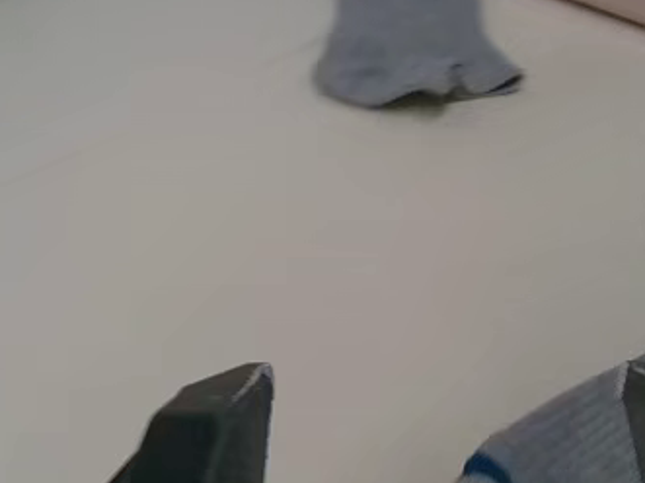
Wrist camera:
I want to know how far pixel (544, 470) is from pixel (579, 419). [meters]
0.020 m.
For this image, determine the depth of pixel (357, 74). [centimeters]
35.9 cm.
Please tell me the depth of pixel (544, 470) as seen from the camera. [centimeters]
18.4 cm.
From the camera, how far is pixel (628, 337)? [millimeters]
230 mm.
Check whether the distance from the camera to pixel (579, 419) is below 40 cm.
Yes.
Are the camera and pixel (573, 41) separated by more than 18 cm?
Yes.
